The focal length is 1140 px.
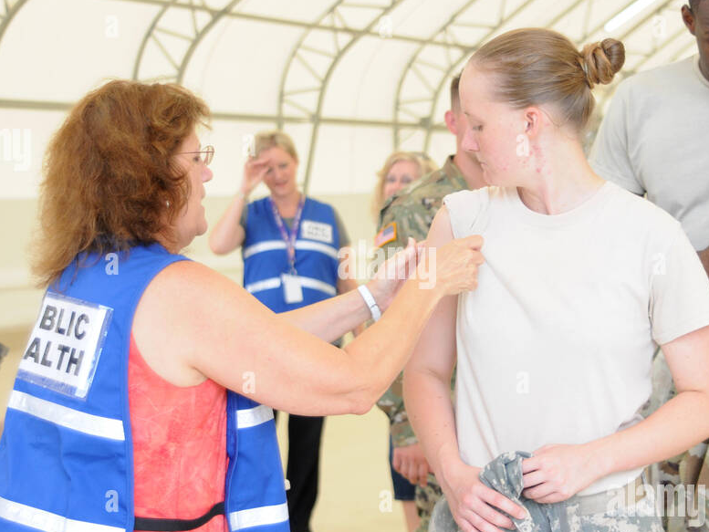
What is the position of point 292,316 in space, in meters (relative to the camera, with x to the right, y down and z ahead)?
(-0.12, 0.09, 2.16)

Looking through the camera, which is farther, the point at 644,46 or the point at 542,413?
the point at 644,46

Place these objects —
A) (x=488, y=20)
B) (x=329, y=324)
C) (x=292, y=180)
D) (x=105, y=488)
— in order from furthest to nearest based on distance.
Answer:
(x=488, y=20)
(x=292, y=180)
(x=329, y=324)
(x=105, y=488)

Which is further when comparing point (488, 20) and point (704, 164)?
point (488, 20)

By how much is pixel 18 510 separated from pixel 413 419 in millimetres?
671

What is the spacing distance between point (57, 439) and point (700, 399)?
998 millimetres

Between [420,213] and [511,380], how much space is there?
4.53 ft

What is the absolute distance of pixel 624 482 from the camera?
181 cm

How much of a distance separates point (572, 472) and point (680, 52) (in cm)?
2291

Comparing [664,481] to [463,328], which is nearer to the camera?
[463,328]

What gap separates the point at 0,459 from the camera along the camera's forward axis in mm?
1755

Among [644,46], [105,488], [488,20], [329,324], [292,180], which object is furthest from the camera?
[644,46]

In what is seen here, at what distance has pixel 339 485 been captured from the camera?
20.8ft

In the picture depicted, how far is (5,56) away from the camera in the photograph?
1202cm

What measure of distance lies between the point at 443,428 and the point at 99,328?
0.61m

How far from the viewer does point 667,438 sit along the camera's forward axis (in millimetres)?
1767

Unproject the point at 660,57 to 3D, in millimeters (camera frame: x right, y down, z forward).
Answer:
(6050, -4132, 22630)

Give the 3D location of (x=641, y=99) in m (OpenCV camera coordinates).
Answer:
(0.65, -0.38, 2.58)

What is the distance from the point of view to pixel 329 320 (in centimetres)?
209

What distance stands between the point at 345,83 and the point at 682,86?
14370 mm

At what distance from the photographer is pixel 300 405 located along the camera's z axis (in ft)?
5.61

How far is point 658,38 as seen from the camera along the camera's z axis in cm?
2171

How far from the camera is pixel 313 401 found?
172 centimetres
